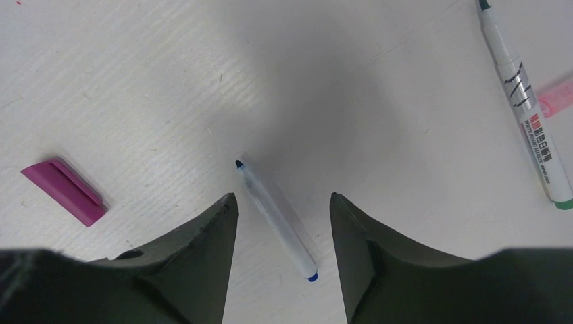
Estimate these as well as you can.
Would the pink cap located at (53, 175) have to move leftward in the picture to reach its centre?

no

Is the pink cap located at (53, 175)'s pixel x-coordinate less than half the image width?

yes

